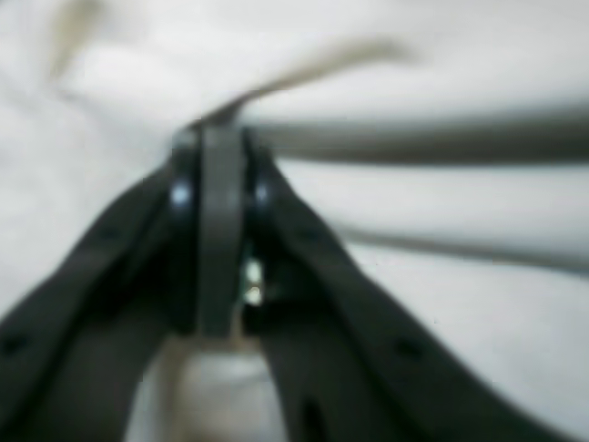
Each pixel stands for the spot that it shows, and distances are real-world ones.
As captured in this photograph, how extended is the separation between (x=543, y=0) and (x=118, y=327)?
0.418 ft

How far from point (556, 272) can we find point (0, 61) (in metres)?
0.153

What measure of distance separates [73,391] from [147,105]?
0.076 metres

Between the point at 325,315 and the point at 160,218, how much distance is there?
36 millimetres

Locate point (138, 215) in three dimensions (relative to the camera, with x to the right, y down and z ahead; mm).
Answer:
(-29, -1, 89)

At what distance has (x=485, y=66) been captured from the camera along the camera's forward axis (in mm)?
127

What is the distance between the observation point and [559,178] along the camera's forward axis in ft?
0.442

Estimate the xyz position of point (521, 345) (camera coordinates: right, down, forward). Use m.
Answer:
(0.057, 0.032, 0.142)

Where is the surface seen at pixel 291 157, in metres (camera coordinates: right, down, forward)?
(-0.001, -0.017, 0.131)

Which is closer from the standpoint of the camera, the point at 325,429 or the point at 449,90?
the point at 325,429

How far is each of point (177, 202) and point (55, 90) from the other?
0.054 metres

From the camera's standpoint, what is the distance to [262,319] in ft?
0.334

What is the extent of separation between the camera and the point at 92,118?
0.118 meters

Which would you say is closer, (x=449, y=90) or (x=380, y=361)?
(x=380, y=361)

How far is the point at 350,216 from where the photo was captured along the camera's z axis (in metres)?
0.132

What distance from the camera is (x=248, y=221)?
0.323ft

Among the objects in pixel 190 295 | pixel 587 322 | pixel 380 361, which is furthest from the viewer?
pixel 587 322

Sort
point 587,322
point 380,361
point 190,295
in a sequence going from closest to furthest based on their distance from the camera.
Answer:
point 380,361
point 190,295
point 587,322

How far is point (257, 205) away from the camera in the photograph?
97mm

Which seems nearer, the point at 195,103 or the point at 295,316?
the point at 295,316

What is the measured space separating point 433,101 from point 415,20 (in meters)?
0.021

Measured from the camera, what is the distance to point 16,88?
0.116 metres

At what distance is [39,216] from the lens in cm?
12.1
